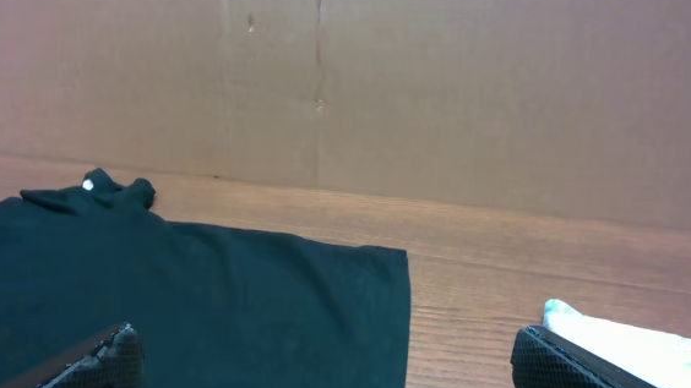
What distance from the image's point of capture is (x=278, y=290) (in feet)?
1.322

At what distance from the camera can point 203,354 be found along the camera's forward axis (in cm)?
32.2

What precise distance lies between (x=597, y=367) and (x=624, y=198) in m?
0.627

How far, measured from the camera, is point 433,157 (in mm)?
603

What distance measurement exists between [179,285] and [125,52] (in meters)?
0.417

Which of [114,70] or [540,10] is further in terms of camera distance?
[114,70]

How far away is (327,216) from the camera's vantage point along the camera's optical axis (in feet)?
1.859

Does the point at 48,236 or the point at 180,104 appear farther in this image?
the point at 180,104

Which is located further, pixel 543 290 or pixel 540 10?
pixel 540 10

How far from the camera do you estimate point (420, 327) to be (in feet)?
1.209

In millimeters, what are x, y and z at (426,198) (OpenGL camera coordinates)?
(127, -8, -632)

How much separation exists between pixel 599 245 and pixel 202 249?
0.504 m

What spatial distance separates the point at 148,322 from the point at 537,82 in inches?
21.36

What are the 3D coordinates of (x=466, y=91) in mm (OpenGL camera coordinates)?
(165, 142, -558)

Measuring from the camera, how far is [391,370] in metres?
0.321

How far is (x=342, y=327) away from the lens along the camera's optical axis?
1.182 ft

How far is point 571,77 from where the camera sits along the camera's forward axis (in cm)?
53.2
